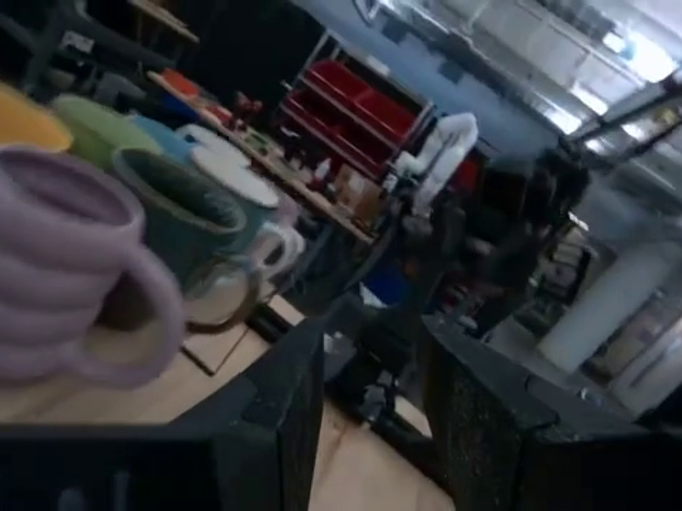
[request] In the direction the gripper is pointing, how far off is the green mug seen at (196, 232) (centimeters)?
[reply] roughly 20.7 cm
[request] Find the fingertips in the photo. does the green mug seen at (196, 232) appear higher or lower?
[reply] higher
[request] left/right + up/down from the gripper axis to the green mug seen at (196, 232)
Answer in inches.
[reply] left: 4.1 in, down: 1.4 in
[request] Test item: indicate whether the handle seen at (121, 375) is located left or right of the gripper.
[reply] left
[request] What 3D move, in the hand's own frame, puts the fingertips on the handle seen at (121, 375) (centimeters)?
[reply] left: 13.1 cm, down: 9.4 cm, forward: 12.4 cm
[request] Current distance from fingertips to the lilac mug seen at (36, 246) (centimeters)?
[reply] roughly 19.0 cm
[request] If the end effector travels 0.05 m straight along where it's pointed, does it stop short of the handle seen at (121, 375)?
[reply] yes
